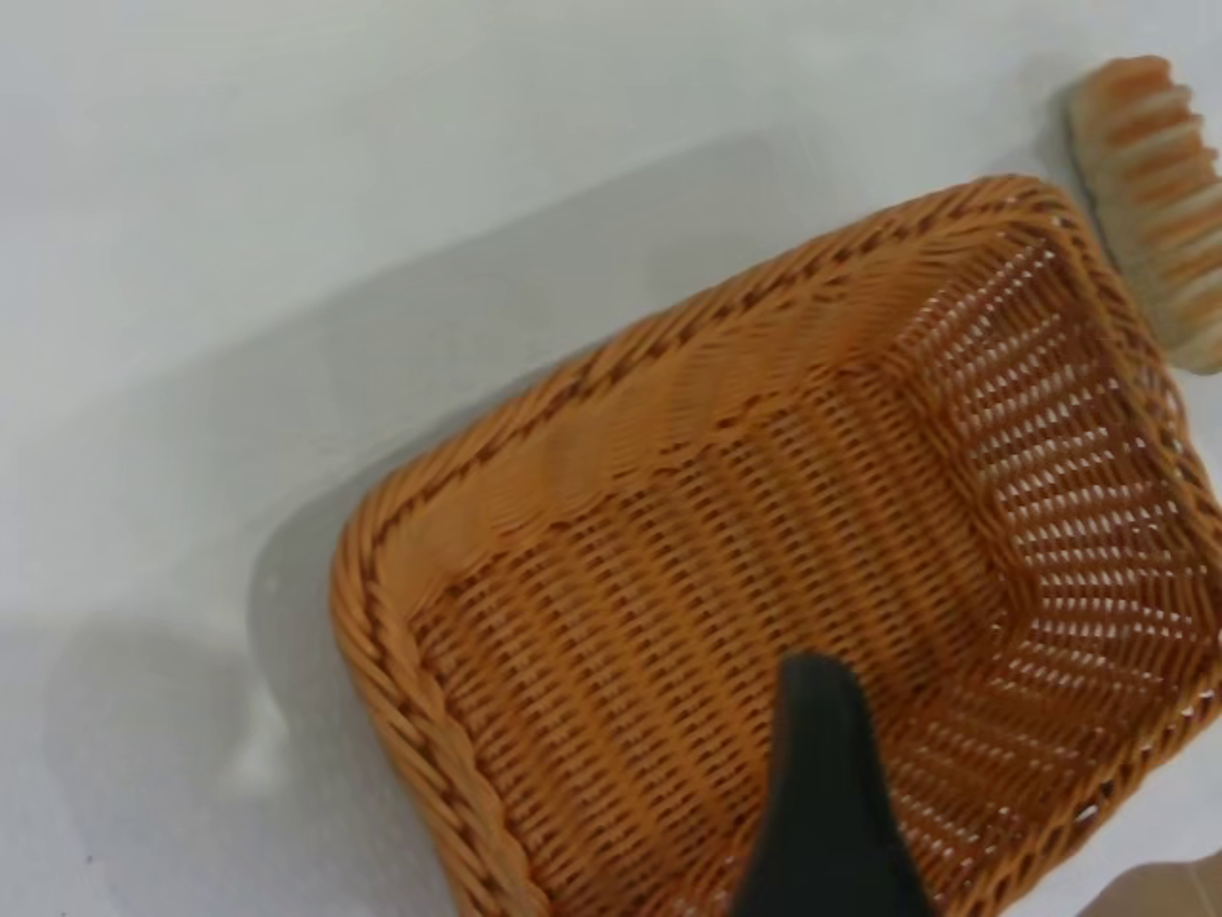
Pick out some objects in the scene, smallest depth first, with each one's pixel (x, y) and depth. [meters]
- brown wicker basket: [934, 446], 0.473 m
- light brown object: [1154, 184], 0.528 m

